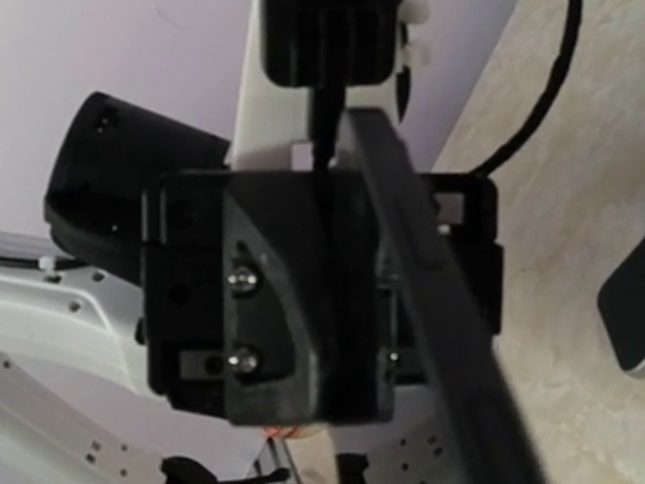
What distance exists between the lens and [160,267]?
0.219 meters

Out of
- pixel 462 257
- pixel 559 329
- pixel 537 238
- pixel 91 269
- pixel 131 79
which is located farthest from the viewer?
pixel 131 79

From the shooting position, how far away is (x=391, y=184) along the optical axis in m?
0.121

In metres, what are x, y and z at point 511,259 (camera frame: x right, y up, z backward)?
(0.131, -0.013, -0.562)

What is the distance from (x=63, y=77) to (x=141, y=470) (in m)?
0.390

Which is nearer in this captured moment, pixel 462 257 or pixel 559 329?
pixel 462 257

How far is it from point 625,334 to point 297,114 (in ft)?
0.815

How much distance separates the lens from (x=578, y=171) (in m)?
0.533

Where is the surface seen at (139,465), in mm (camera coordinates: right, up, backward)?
(-127, -159, -558)

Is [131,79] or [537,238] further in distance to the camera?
[131,79]

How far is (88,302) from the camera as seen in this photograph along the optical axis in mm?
358

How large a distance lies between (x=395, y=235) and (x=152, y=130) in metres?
0.201

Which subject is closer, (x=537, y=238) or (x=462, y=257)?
(x=462, y=257)

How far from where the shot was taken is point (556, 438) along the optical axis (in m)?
0.426

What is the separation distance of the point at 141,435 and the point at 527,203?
0.487 meters

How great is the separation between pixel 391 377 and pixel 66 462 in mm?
423

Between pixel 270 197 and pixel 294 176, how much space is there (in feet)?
0.045

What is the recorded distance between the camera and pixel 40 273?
366 mm

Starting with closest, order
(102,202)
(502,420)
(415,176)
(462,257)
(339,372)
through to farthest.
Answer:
1. (502,420)
2. (415,176)
3. (339,372)
4. (462,257)
5. (102,202)

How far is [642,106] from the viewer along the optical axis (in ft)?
1.617

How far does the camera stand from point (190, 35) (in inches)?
29.91

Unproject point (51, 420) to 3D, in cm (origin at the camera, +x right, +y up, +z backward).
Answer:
(-17.6, -11.9, -51.1)

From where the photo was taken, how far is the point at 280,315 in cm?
19.8
